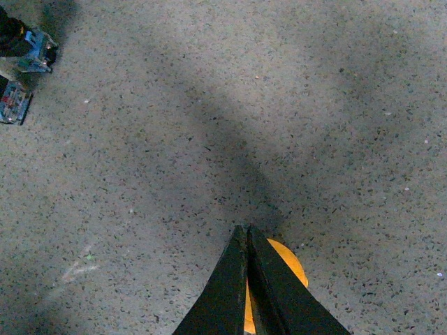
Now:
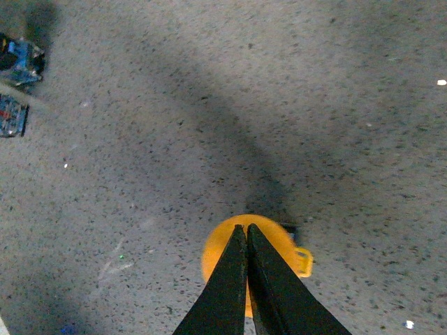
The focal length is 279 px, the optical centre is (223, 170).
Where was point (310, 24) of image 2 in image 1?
[321, 69]
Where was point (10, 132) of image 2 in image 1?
[9, 119]
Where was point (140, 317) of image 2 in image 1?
[124, 323]
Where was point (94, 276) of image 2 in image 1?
[81, 277]
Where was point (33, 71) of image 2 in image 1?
[44, 62]
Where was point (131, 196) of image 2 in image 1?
[131, 202]
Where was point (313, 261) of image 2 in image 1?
hidden
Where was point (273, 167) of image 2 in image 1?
[273, 193]
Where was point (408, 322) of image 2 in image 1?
out of view
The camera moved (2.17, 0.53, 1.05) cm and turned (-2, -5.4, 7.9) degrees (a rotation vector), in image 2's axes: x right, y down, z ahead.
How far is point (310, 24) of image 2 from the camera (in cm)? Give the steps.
In image 1: (321, 69)
Lens distortion: small
With the camera's turn undone = (321, 69) rotated by (2, 5.4, -7.9) degrees = (337, 39)
Parallax in x = 337 - 310 = 27 px
Pixels from centre = 337 - 223 = 114 px
Depth = (focal length * move right - pixels from centre * move ahead) / parallax = (279 * 2.17 - 114 * 1.05) / 27 = (605.43 - 119.7) / 27 = 485.73 / 27 = 18.0 cm
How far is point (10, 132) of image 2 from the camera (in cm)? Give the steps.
In image 1: (9, 119)
Lens distortion: small
With the camera's turn undone = (9, 119) rotated by (2, 5.4, -7.9) degrees = (42, 139)
Parallax in x = 42 - 10 = 32 px
Pixels from centre = 42 - 223 = -181 px
Depth = (focal length * move right - pixels from centre * move ahead) / parallax = (279 * 2.17 - (-181) * 1.05) / 32 = (605.43 - (-190.05)) / 32 = 795.48 / 32 = 24.9 cm
